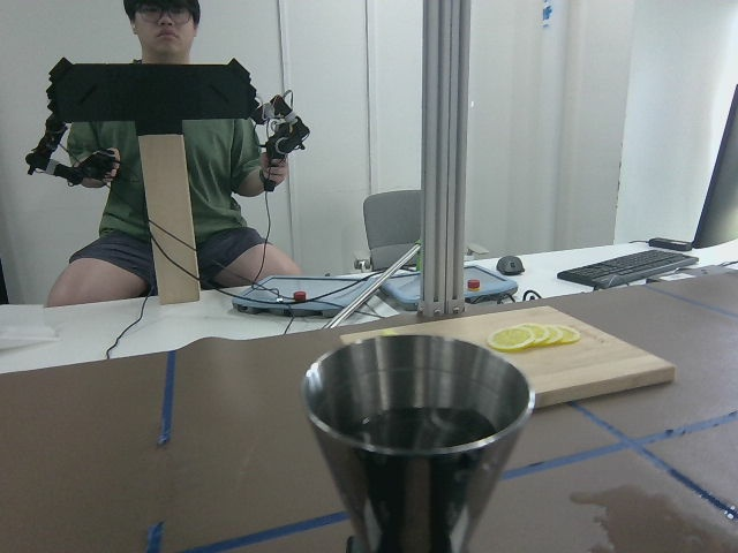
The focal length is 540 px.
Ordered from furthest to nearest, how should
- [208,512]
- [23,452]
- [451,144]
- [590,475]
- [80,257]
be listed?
[80,257] → [451,144] → [23,452] → [590,475] → [208,512]

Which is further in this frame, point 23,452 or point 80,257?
point 80,257

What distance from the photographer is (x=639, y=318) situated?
795 millimetres

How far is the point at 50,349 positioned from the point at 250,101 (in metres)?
0.687

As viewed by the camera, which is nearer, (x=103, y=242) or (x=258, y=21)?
(x=103, y=242)

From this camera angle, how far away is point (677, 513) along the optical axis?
15.39 inches

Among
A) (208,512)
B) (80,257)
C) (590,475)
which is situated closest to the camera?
(208,512)

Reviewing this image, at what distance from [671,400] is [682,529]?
0.208 meters

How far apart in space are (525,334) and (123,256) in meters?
1.210

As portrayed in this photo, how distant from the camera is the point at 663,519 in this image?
385 mm

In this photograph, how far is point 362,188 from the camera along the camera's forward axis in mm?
2765

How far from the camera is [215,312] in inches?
47.82

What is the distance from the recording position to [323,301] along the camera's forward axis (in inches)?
45.79

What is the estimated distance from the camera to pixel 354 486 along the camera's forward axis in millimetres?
196

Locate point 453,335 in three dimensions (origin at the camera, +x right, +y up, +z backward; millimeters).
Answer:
(110, -73, -698)

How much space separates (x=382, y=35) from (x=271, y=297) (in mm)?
1911

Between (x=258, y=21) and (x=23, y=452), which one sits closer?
(x=23, y=452)

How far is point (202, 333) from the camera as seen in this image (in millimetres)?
1094

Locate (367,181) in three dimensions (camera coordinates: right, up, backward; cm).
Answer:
(-1.2, 50.7, -276.5)

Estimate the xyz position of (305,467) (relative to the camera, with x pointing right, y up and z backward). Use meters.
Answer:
(-0.055, -0.162, -0.462)

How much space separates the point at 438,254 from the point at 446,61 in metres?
0.268

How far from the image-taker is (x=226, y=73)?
1.216 metres

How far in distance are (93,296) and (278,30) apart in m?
1.645
